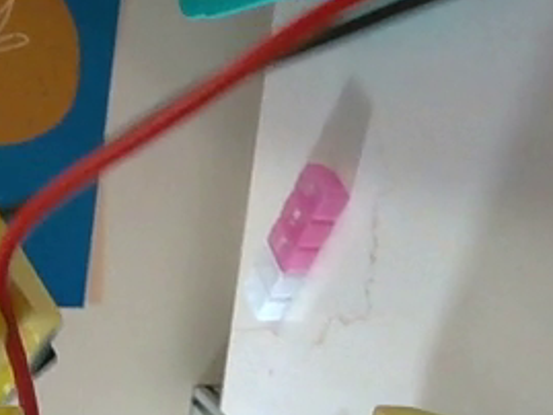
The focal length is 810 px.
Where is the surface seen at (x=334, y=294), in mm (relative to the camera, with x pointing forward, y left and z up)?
(619, -42, -65)

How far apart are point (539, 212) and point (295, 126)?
0.273m

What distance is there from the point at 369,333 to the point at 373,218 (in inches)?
3.15

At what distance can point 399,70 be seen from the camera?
0.562 meters

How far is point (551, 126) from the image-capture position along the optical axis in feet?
1.462

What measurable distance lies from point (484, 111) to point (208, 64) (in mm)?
343

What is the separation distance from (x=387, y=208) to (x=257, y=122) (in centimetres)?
27.0

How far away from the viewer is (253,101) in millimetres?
798

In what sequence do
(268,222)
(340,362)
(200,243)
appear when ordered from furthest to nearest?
(200,243) > (268,222) > (340,362)

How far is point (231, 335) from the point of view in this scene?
0.766 m

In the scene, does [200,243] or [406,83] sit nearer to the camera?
[406,83]

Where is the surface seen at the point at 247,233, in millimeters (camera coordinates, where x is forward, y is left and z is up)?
(745, 28, -23)

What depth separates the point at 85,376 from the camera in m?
0.763

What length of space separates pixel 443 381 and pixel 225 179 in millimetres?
350

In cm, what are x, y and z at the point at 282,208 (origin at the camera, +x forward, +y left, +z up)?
(64.6, -0.4, 0.0)

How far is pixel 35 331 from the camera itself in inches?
5.62

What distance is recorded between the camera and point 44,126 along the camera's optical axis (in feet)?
2.305

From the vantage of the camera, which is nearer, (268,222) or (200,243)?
(268,222)

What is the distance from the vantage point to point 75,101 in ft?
2.335

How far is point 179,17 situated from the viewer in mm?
745

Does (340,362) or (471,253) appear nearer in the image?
(471,253)

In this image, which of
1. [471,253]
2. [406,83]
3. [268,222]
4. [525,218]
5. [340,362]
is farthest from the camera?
[268,222]

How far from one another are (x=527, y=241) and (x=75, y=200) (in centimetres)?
42.1
